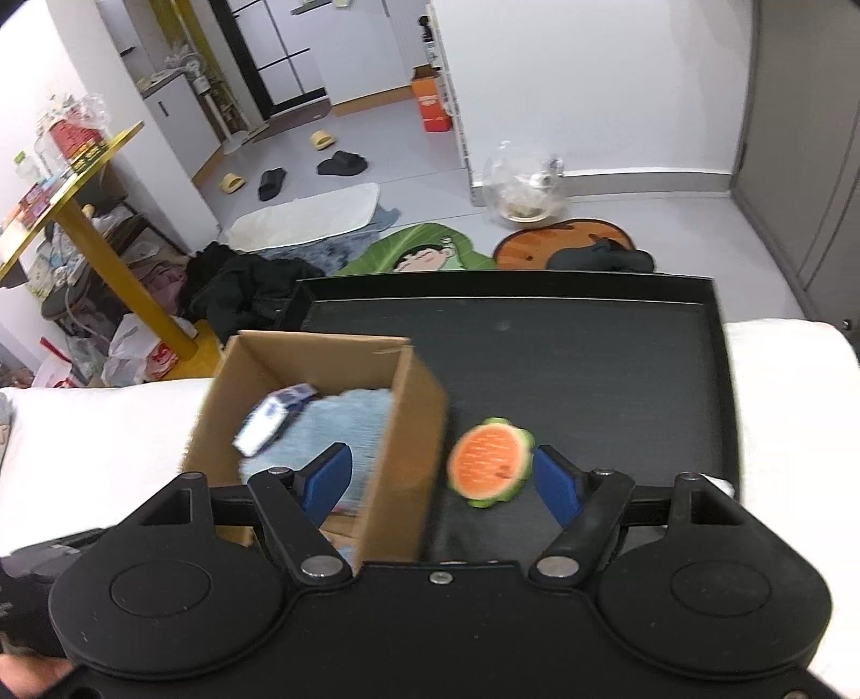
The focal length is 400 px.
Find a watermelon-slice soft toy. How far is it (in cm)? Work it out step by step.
Location: (489, 463)
Endpoints: (462, 496), (520, 428)
Apparent span = √((520 - 462)² + (496 - 428)²) = 89 px
True span ≈ 6.2 cm
Depth = focal length · true span / apparent span = 400 · 6.2 / 89 = 27.9 cm
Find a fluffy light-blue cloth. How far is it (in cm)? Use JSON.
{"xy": [344, 425], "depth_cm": 26.0}
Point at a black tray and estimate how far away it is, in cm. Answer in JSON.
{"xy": [592, 344], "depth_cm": 32.3}
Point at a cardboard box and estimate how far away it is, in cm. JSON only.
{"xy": [414, 430], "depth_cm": 24.7}
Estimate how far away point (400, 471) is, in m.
0.232
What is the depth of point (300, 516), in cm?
7.1
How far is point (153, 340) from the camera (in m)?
0.991
